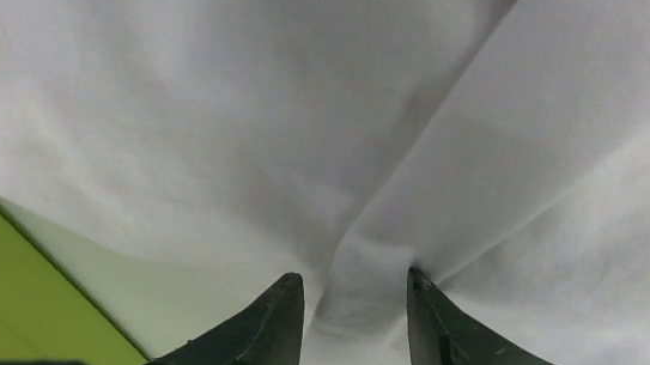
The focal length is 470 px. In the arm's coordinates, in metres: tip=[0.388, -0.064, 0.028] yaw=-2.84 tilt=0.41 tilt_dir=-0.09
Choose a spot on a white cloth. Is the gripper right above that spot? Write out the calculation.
White cloth: pixel (201, 116)
Going straight down, the gripper lands at: (353, 284)
Offset right in the image ≈ -0.047 m
Offset up in the image ≈ 0.049 m
Image right, in the arm's axes = (cos(yaw), sin(yaw)) = (cos(-2.84), sin(-2.84)) = (-0.955, -0.297)
Image up, in the arm's axes = (-sin(yaw), cos(yaw)) = (0.297, -0.955)
Move = offset right × image right + offset up × image up = -0.047 × (-0.955, -0.297) + 0.049 × (0.297, -0.955) = (0.059, -0.033) m
New position = tip + move = (0.388, -0.064) + (0.059, -0.033) = (0.447, -0.097) m
Length of the move = √(0.059² + (-0.033)²) = 0.068 m
Lined up (within 0.02 m)? 0.068 ≥ 0.02, so no
